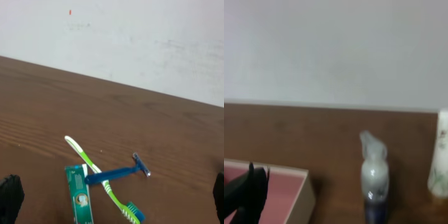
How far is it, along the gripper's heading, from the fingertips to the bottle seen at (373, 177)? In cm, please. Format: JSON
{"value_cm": 15.7}
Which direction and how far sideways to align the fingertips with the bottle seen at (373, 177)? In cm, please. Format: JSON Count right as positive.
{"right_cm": 0.9}
